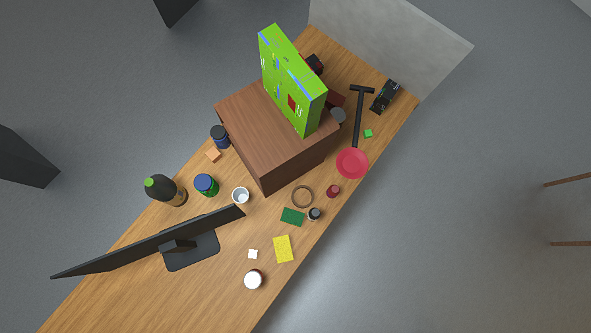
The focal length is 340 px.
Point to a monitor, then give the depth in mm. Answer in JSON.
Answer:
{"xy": [167, 244], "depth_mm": 1066}

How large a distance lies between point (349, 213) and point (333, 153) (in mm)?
785

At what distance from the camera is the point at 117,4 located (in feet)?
7.932

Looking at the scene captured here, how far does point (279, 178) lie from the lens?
46.14 inches

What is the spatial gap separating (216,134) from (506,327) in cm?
203.6

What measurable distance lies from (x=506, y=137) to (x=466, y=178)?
425 mm

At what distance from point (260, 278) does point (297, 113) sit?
63.6 cm

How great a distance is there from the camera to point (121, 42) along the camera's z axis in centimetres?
234.8

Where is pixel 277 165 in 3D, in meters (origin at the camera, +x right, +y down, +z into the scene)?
(-0.054, -0.003, 0.998)

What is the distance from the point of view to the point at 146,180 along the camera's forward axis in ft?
3.546

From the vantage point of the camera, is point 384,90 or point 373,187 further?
point 373,187

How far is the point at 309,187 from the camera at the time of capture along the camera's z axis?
138.9 cm

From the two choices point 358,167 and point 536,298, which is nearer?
point 358,167

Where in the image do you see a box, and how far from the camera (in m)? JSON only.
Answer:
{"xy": [291, 81], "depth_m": 0.786}

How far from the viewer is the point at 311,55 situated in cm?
147.4

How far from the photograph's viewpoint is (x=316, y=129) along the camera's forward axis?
1.013 metres

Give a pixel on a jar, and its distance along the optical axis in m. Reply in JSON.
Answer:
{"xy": [206, 185], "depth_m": 1.247}

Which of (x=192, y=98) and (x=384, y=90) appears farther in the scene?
(x=192, y=98)

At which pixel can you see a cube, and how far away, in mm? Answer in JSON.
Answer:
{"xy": [214, 154], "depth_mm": 1381}

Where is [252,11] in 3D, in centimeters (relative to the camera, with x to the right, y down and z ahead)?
(-31.6, -113.1, 245.0)

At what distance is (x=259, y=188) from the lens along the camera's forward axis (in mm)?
1403
